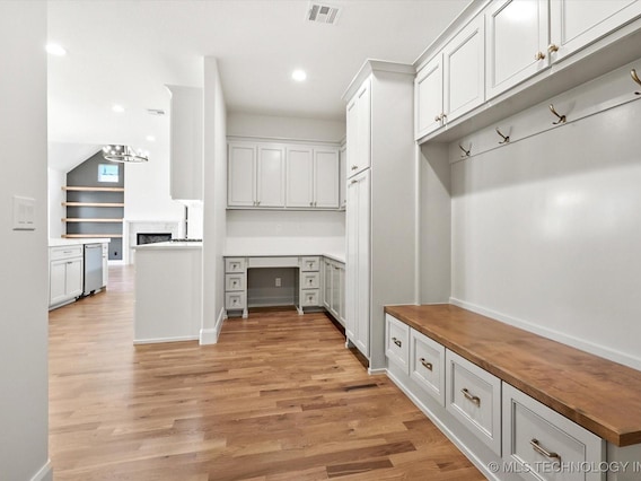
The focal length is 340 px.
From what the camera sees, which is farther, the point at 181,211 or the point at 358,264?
the point at 181,211

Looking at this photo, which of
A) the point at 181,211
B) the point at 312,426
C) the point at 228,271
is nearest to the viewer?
the point at 312,426

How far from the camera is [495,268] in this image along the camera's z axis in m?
2.31

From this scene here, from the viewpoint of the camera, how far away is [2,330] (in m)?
1.24

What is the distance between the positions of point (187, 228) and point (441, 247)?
19.4ft

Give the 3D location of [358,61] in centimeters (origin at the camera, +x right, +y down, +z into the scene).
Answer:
(39, -183, 350)

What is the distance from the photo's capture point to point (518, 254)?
2100 millimetres

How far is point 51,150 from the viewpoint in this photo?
8.76 m

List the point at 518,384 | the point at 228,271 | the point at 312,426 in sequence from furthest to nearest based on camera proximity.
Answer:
the point at 228,271
the point at 312,426
the point at 518,384

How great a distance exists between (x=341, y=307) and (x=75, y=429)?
2.52 meters

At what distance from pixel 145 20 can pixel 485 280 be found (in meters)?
3.39

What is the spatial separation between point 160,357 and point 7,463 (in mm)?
2016

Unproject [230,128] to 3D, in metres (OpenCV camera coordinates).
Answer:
(-1.27, -1.60, 4.94)

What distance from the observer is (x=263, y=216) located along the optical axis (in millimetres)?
5247

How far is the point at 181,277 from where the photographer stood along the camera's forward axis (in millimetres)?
3681

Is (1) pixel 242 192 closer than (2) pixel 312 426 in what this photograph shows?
No

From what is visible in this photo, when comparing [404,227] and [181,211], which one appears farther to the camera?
[181,211]

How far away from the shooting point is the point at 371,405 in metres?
2.27

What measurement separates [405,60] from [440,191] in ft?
5.13

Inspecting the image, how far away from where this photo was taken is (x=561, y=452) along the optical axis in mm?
1173

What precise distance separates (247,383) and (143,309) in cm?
164

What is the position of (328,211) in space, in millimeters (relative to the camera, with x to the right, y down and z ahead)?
(139, -454, 5420)

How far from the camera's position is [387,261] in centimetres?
278
